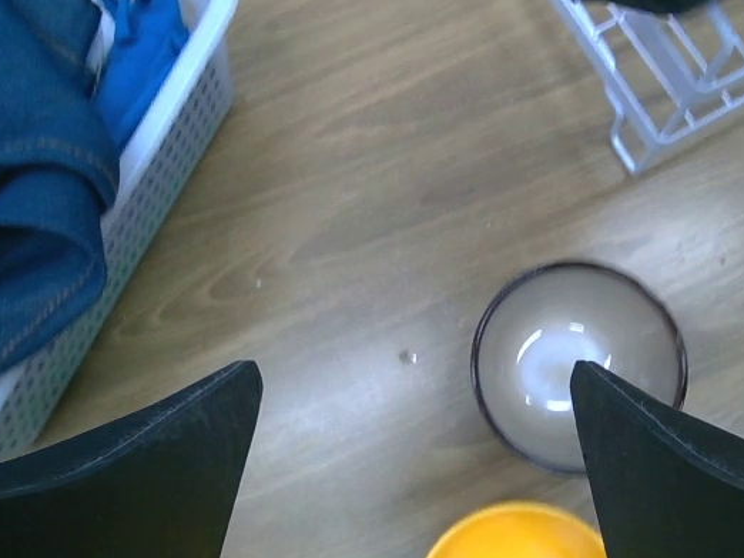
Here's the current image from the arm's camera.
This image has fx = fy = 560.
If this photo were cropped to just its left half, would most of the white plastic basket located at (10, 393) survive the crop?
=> yes
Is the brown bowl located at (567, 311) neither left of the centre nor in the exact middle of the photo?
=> yes
